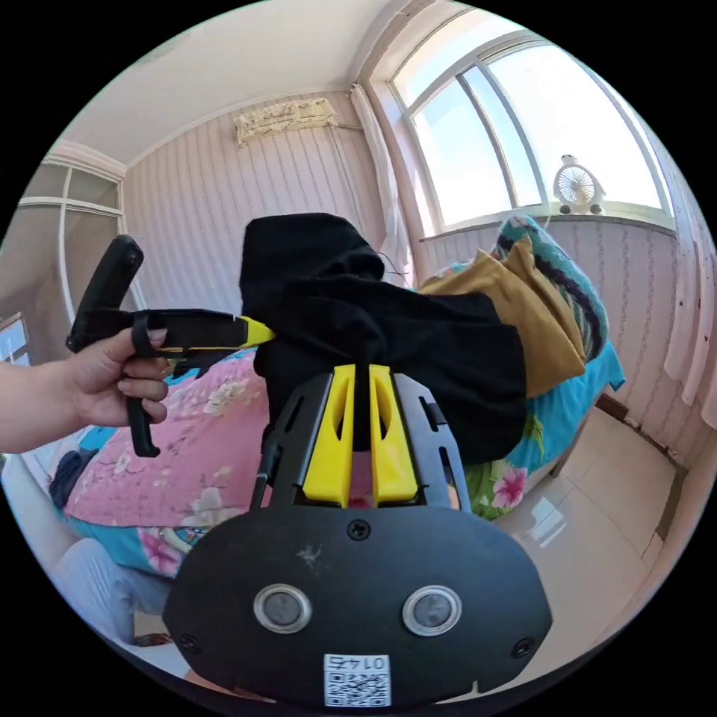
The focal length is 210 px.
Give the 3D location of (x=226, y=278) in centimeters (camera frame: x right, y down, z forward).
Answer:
(-131.5, -87.1, 172.6)

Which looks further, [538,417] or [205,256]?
[205,256]

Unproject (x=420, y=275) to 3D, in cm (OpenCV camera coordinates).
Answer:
(63.0, -94.3, 200.1)

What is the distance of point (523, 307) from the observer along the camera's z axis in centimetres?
23.9

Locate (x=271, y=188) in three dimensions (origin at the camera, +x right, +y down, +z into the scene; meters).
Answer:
(-0.858, -1.724, 1.496)

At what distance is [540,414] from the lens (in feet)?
0.838

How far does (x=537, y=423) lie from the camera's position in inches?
9.88

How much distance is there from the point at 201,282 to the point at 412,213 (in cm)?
218.4

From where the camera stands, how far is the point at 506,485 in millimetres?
228

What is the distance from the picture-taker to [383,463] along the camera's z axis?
0.218 ft

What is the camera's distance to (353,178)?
5.211 ft

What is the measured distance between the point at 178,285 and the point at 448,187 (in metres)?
2.724

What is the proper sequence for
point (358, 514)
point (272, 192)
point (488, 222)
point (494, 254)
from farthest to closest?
1. point (272, 192)
2. point (488, 222)
3. point (494, 254)
4. point (358, 514)

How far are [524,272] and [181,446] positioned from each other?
0.805 metres

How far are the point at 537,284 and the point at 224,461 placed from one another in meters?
0.603

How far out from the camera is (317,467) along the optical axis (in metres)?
0.066

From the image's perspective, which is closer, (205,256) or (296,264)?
(296,264)

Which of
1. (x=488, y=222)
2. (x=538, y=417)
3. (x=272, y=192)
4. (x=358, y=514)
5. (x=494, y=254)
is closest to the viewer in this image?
(x=358, y=514)

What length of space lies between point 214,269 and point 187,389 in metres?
1.534

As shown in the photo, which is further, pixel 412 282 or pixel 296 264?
pixel 412 282

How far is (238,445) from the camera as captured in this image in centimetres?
35.5

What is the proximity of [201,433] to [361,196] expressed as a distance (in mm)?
2303

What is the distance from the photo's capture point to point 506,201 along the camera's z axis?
3.238 ft
